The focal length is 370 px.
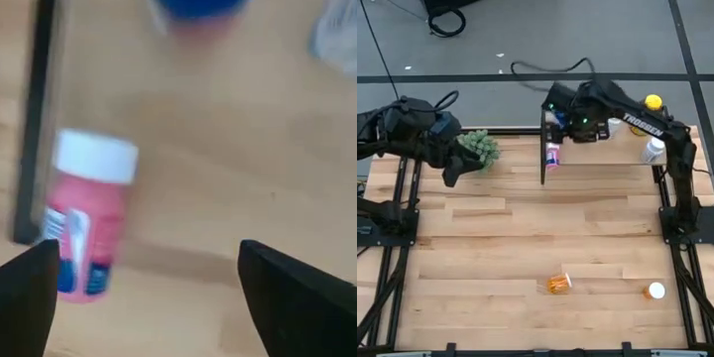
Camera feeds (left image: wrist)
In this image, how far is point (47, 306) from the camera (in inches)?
3.42

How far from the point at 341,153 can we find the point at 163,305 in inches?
9.25

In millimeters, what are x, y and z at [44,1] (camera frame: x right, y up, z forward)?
(-59, 77, 156)

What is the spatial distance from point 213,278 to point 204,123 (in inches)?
8.13

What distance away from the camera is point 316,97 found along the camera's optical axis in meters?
0.192

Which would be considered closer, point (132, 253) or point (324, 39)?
point (324, 39)

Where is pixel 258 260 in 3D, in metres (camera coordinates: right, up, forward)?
(0.020, -0.021, 0.098)

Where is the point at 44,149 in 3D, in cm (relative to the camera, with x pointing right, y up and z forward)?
(-6.2, 1.4, 16.7)

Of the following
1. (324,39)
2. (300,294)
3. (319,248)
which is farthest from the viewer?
(319,248)

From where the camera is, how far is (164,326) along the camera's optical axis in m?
0.365

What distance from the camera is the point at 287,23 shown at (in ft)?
0.616

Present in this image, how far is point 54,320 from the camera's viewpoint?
1.201 feet

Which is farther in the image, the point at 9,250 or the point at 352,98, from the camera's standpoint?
the point at 9,250

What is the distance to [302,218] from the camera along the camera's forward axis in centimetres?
19.9

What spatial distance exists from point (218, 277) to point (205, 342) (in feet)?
0.225

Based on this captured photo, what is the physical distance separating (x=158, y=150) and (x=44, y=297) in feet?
0.394

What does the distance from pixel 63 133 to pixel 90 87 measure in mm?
36

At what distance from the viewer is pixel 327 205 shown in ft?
0.649

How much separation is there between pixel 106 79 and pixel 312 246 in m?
0.136

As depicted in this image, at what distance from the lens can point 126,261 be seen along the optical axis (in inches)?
14.07

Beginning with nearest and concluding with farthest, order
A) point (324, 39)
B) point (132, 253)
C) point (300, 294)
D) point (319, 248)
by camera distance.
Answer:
point (300, 294), point (324, 39), point (319, 248), point (132, 253)

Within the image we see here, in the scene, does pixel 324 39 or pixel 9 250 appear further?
pixel 9 250

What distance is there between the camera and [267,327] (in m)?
0.095
